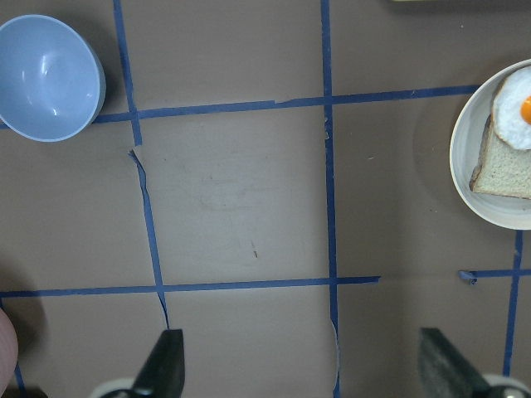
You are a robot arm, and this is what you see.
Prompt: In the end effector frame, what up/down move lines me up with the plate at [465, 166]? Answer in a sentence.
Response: For the arm to point straight at the plate at [465, 166], its up/down shift in the gripper's own frame is 6.4 centimetres up.

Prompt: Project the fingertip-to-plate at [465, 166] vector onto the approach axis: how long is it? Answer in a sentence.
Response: Along the tool axis, the plate at [465, 166] sits beyond the tool tip by 31.3 centimetres.

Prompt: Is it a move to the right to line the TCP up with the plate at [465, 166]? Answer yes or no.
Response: Yes

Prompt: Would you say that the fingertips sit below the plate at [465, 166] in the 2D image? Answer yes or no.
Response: Yes.

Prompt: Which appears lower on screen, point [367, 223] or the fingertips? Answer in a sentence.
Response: In the photo, the fingertips appear lower than point [367, 223].

